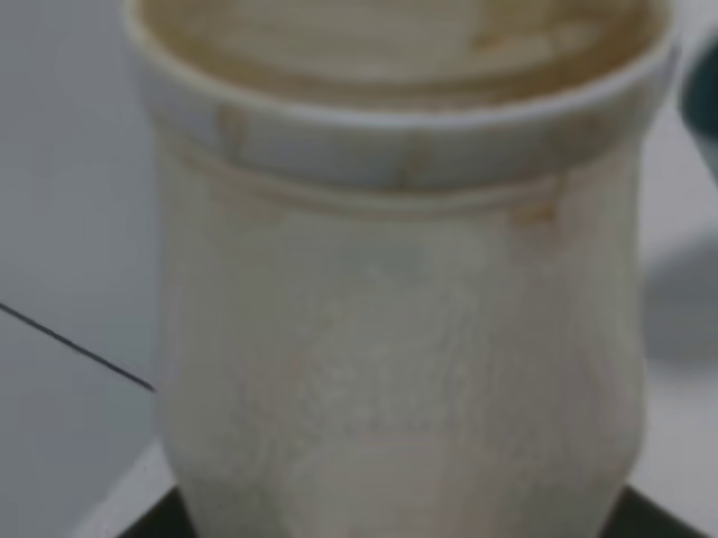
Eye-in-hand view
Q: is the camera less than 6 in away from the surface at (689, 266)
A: no
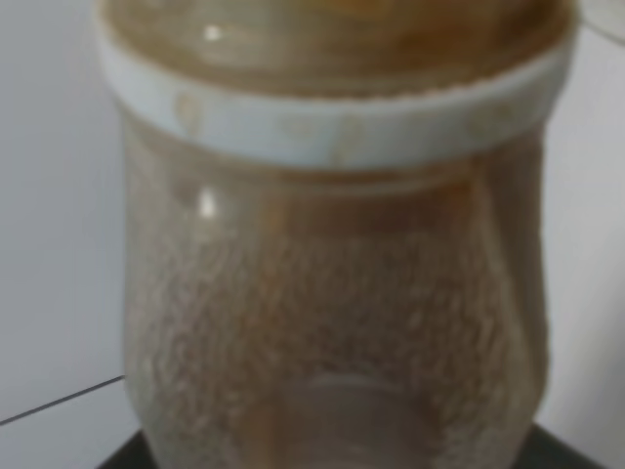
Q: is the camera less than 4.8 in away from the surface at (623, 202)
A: no
